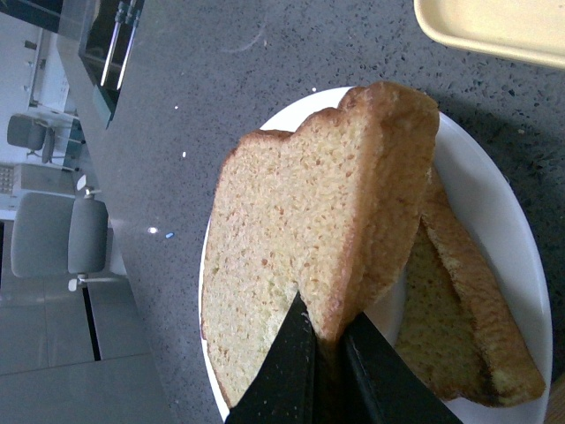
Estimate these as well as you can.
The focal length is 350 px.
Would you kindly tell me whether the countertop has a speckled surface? Yes, the countertop is speckled.
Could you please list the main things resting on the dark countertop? Bread slices, a white plate, a cream-coloured tray
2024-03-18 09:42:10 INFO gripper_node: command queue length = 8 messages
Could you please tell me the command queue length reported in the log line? 8 messages
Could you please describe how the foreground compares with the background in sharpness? Foreground fairly sharp, background softer
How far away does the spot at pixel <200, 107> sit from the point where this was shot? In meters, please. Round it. 0.35
